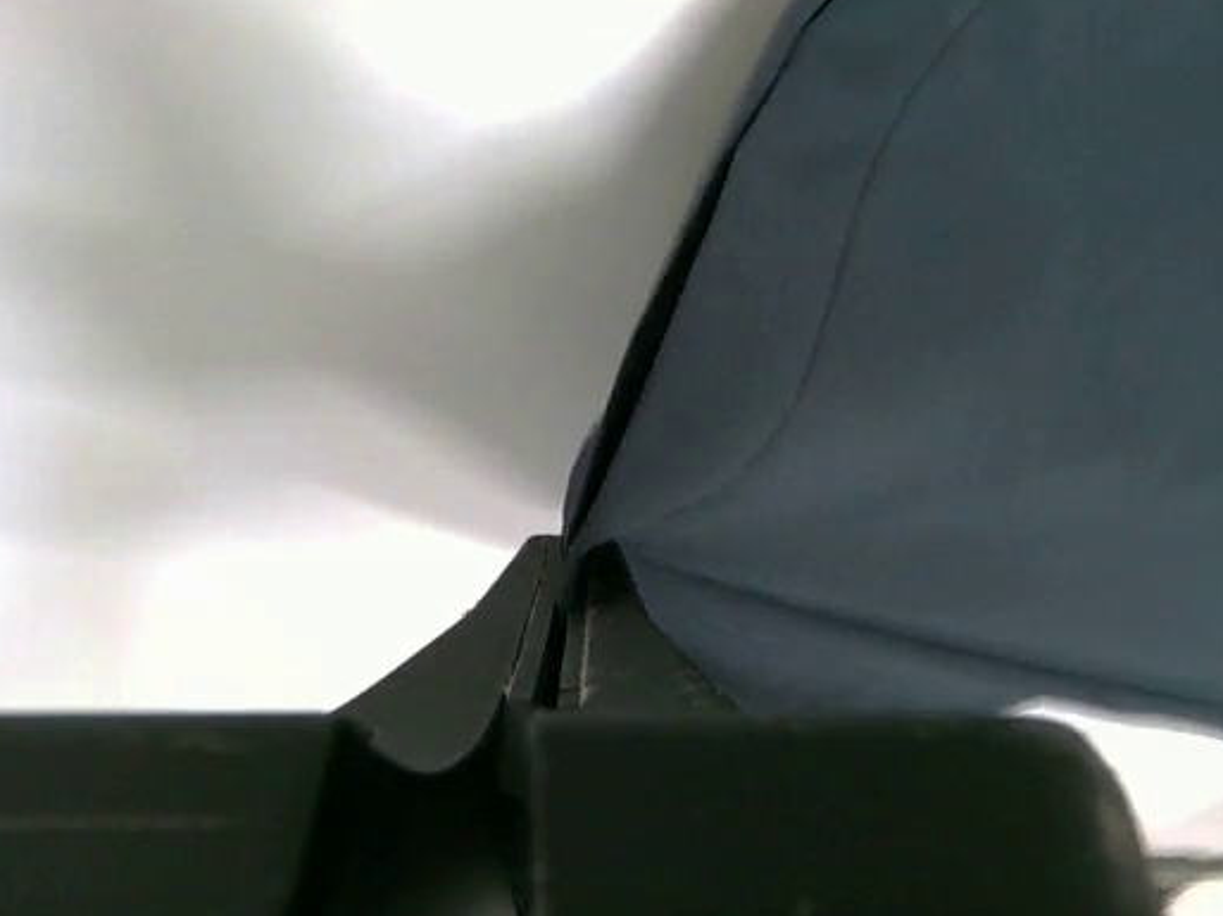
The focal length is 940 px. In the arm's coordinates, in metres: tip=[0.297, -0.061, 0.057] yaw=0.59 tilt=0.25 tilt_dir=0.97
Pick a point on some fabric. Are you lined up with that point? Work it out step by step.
Fabric: at (1031, 258)
Spot straight below the gripper: (524, 373)
Error right in the image ≈ 0.103 m
Error up in the image ≈ 0.013 m
Image right, in the arm's axes = (cos(yaw), sin(yaw)) = (cos(0.59), sin(0.59)) = (0.831, 0.556)
Image up, in the arm's axes = (-sin(yaw), cos(yaw)) = (-0.556, 0.831)
Move = error right × image right + error up × image up = 0.103 × (0.831, 0.556) + 0.013 × (-0.556, 0.831) = (0.078, 0.068) m
Goal = tip + move = (0.297, -0.061) + (0.078, 0.068) = (0.375, 0.007) m
Distance to move = √(0.078² + 0.068²) = 0.103 m
Lined up (within 0.02 m)? 0.103 ≥ 0.02, so no
